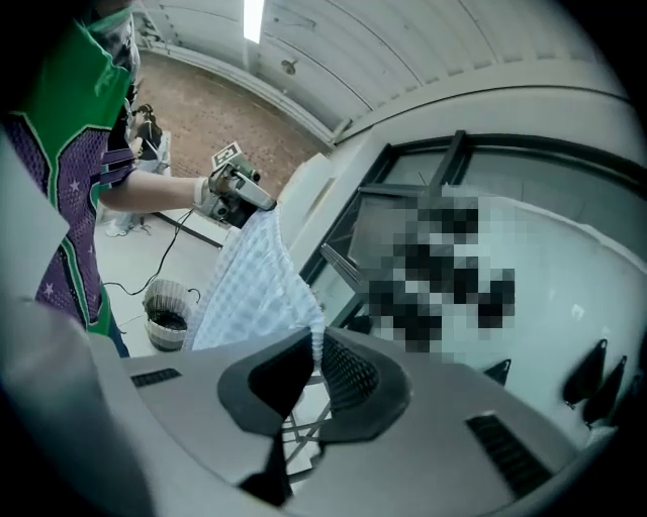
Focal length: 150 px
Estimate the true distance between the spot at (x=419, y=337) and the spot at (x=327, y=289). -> 1.19 metres
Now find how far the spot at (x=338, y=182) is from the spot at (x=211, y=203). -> 1.57 metres
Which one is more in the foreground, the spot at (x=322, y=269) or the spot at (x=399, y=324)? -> the spot at (x=399, y=324)
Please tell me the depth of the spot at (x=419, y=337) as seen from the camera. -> 0.66 metres
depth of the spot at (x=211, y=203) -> 0.25 metres
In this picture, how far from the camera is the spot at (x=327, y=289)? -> 1.76 metres
